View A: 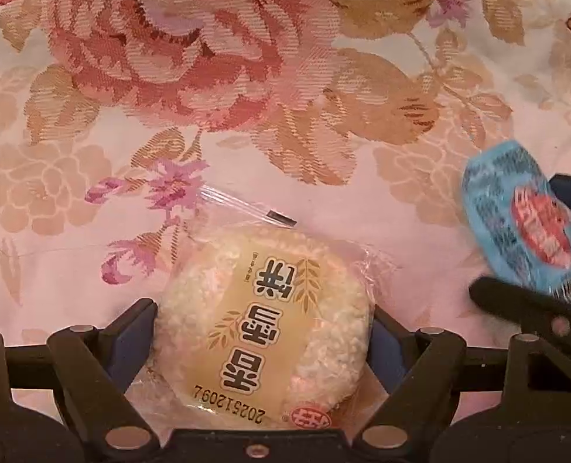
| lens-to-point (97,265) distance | 7 inches |
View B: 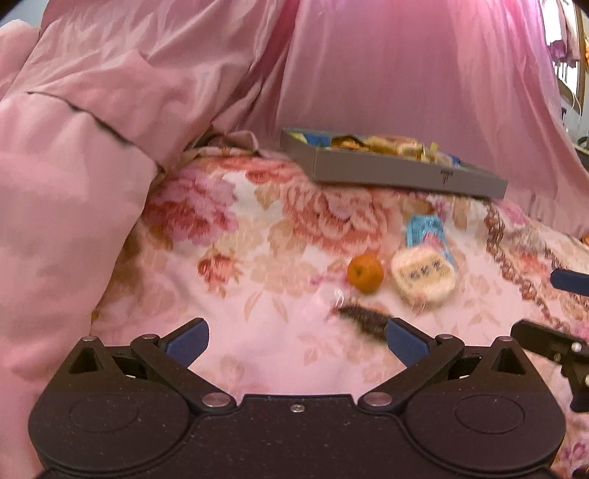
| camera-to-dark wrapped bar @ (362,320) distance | 9 inches |
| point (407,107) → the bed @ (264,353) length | 24 inches |
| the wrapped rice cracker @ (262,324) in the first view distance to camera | 5 inches |
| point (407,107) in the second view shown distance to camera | 21 inches |
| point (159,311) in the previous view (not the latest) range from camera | 6 inches |
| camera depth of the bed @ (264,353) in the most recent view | 7 inches |
